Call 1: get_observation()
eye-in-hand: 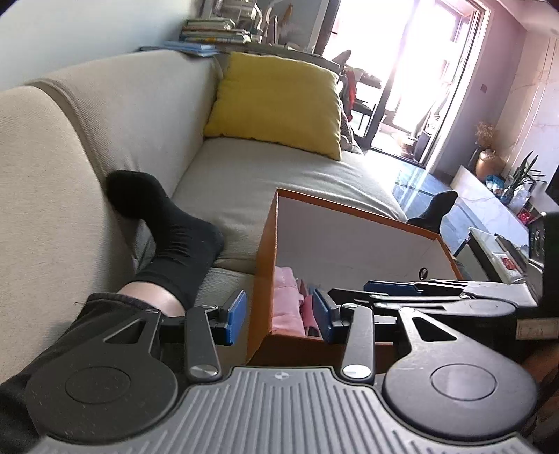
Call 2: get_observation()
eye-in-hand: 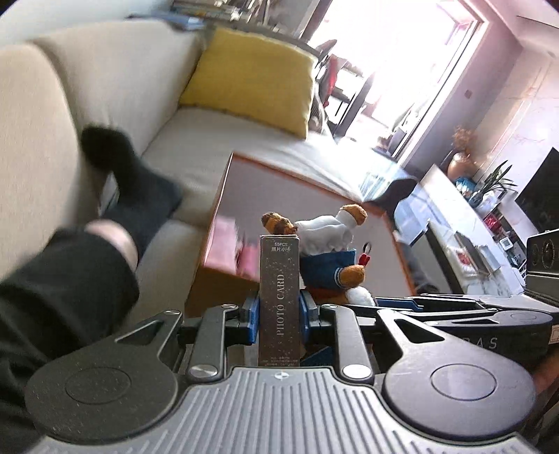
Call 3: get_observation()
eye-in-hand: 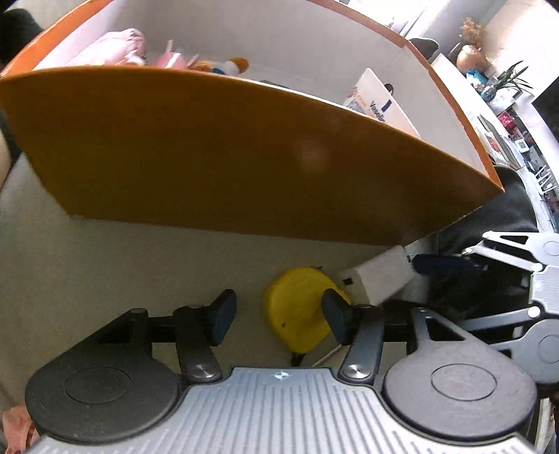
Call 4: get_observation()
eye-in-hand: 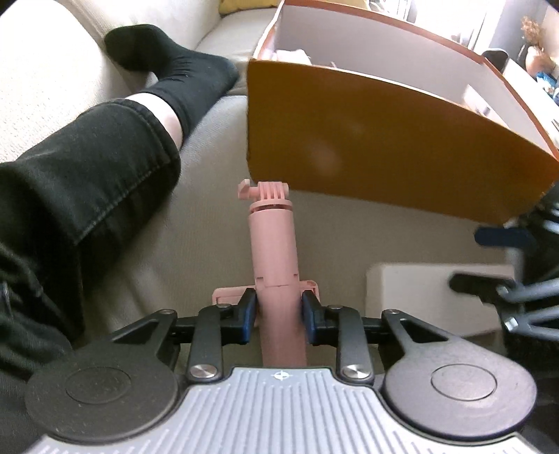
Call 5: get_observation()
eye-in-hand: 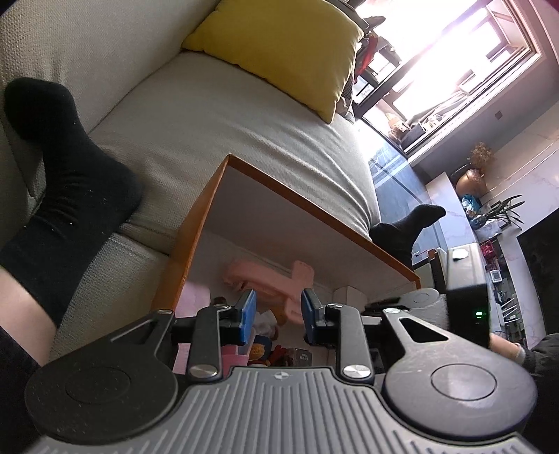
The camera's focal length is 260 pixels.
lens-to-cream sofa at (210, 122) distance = 383 mm
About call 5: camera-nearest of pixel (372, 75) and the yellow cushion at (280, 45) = the yellow cushion at (280, 45)
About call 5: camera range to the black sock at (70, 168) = 174 mm
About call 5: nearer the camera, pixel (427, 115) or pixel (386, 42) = pixel (386, 42)
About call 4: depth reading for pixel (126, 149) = 154 mm
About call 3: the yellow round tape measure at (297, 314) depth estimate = 156 mm
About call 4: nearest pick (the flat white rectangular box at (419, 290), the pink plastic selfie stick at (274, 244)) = the pink plastic selfie stick
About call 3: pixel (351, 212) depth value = 153 mm
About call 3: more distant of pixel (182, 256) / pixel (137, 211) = pixel (182, 256)
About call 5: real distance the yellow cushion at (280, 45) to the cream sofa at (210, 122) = 360 mm
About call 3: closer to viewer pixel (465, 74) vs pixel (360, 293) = pixel (360, 293)
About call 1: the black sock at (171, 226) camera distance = 346 mm
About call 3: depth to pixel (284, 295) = 157 mm
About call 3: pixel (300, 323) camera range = 154 mm
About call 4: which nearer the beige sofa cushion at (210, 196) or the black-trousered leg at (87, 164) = the black-trousered leg
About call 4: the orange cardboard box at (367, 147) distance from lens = 168 mm
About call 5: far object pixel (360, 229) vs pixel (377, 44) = pixel (377, 44)
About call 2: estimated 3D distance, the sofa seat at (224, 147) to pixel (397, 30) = 2489 mm
